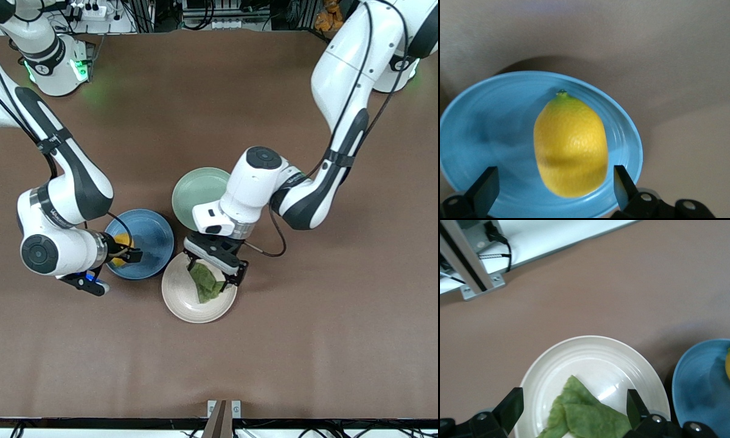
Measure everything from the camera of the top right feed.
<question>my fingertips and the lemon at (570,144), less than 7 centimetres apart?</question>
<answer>yes</answer>
